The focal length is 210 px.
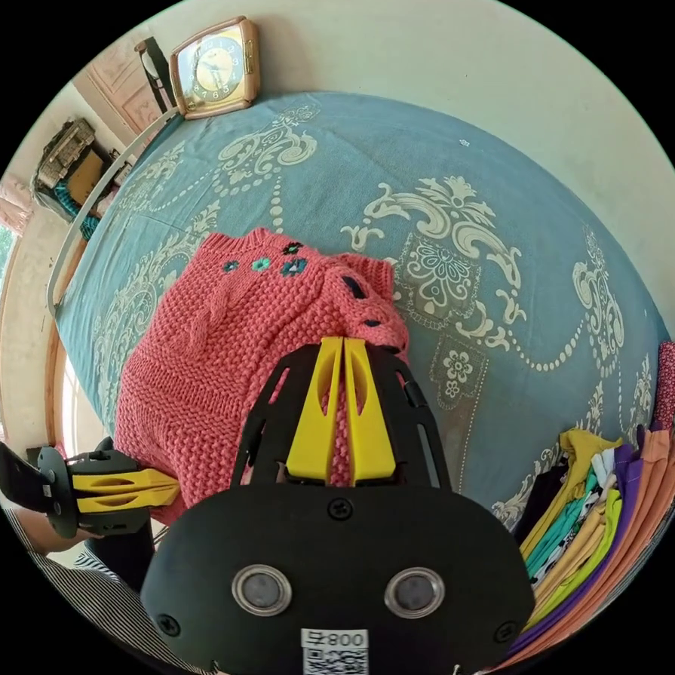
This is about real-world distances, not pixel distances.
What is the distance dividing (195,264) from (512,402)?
0.370 metres

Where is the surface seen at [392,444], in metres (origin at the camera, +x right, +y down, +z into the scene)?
(0.019, 0.036, 0.065)

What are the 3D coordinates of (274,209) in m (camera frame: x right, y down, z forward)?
(-0.084, -0.170, 0.245)

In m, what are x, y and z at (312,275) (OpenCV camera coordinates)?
(-0.019, -0.047, 0.157)

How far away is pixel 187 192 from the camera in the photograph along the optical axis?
0.276 m

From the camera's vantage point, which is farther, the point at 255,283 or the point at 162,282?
the point at 162,282

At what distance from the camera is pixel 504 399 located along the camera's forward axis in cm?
18.0

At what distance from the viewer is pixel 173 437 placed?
0.367 ft

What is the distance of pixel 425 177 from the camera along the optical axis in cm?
23.3

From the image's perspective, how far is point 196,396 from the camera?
0.132m

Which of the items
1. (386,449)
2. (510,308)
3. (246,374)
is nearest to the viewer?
(386,449)

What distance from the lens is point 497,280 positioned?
20.4cm

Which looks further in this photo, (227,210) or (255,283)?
(227,210)

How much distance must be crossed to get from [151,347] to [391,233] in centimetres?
26.8

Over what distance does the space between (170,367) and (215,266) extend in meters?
0.103

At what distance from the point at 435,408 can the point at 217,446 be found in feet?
0.628

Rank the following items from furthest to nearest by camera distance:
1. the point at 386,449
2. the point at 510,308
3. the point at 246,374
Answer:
1. the point at 510,308
2. the point at 246,374
3. the point at 386,449

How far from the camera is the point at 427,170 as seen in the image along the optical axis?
0.235 m

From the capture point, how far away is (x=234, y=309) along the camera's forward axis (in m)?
0.158

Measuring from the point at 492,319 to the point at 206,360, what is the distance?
0.926 feet

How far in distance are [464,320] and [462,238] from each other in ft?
0.347

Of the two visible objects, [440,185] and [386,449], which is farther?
[440,185]

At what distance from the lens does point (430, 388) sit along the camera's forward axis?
0.629ft
